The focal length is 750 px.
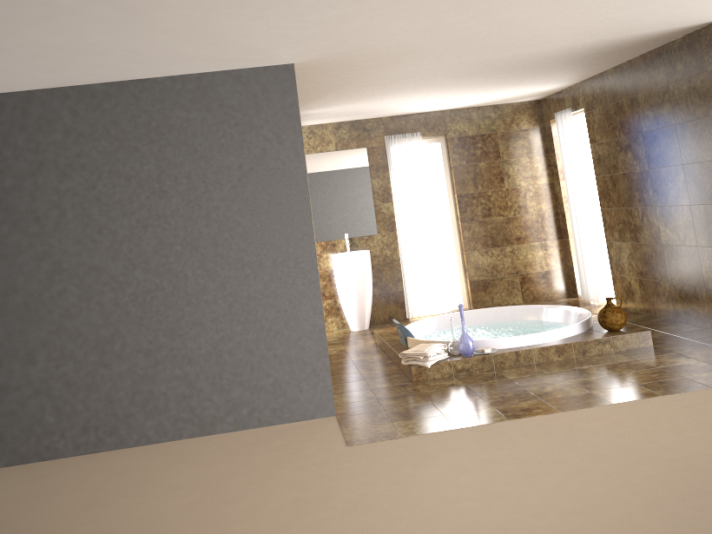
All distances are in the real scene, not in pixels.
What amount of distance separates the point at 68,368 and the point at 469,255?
17.9 ft

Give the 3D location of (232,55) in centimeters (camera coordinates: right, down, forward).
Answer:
(-82, -139, 479)

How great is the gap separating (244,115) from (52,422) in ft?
7.97

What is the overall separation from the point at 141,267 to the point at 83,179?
73 centimetres

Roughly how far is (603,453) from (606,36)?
3.26 metres

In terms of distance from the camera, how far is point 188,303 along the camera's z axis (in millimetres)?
5315

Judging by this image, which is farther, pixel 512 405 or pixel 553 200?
pixel 553 200

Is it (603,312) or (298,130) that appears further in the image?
(603,312)

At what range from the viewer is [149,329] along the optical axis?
5294 mm

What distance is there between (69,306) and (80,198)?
74 centimetres

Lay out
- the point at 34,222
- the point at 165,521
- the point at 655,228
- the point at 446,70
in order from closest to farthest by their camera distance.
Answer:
the point at 165,521
the point at 34,222
the point at 446,70
the point at 655,228

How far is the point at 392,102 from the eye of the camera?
7.99m

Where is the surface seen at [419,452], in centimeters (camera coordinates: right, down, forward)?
(35, 101, 450)

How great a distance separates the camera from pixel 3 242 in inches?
202

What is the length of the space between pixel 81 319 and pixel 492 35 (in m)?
3.48

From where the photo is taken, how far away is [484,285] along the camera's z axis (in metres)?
9.51

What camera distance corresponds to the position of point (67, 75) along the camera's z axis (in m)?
4.80

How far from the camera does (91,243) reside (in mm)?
5209

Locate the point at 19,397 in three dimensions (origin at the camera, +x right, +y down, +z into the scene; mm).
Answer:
(-2248, 850, 5215)

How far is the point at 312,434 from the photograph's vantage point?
16.8 ft

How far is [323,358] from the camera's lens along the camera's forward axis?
545 cm

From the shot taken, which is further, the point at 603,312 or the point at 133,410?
the point at 603,312

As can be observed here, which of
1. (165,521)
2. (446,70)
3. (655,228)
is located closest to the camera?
(165,521)
